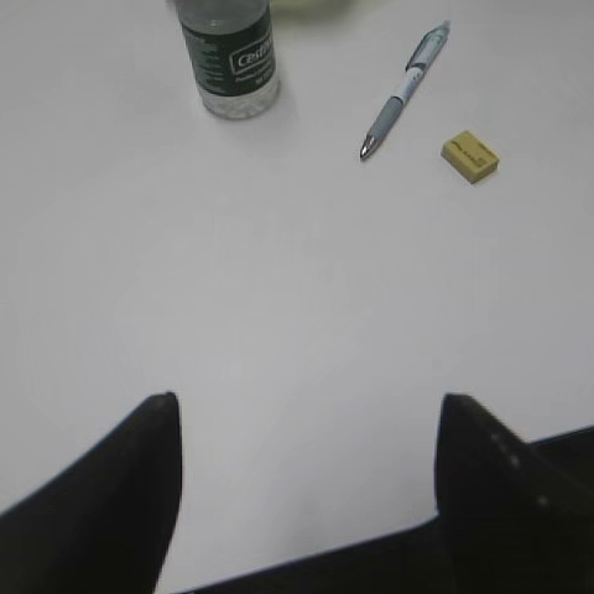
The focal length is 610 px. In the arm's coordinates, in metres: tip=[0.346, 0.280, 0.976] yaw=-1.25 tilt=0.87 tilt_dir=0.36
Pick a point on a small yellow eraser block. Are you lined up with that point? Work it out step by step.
Small yellow eraser block: pixel (470, 156)
Spot straight below the gripper: (314, 548)
Gap right in the picture ≈ 0.103 m
Gap up in the picture ≈ 0.235 m
Picture right, in the arm's axes = (cos(yaw), sin(yaw)) = (cos(-1.25), sin(-1.25)) = (0.315, -0.949)
Picture up, in the arm's axes = (-sin(yaw), cos(yaw)) = (0.949, 0.315)
Move = gap right * picture right + gap up * picture up = 0.103 * (0.315, -0.949) + 0.235 * (0.949, 0.315) = (0.255, -0.024) m
New position = tip + move = (0.346, 0.280) + (0.255, -0.024) = (0.601, 0.256) m
Length of the move = sqrt(0.255^2 + (-0.024)^2) = 0.256 m
Lined up (within 0.02 m)? 0.256 >= 0.02, so no
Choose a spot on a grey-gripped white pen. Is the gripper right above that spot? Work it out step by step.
Grey-gripped white pen: pixel (405, 90)
Spot straight below the gripper: (314, 548)
Gap right in the picture ≈ 0.066 m
Gap up in the picture ≈ 0.296 m
Picture right, in the arm's axes = (cos(yaw), sin(yaw)) = (cos(-1.25), sin(-1.25)) = (0.315, -0.949)
Picture up, in the arm's axes = (-sin(yaw), cos(yaw)) = (0.949, 0.315)
Move = gap right * picture right + gap up * picture up = 0.066 * (0.315, -0.949) + 0.296 * (0.949, 0.315) = (0.302, 0.031) m
New position = tip + move = (0.346, 0.280) + (0.302, 0.031) = (0.648, 0.311) m
Length of the move = sqrt(0.302^2 + 0.031^2) = 0.304 m
Lined up (within 0.02 m)? 0.304 >= 0.02, so no
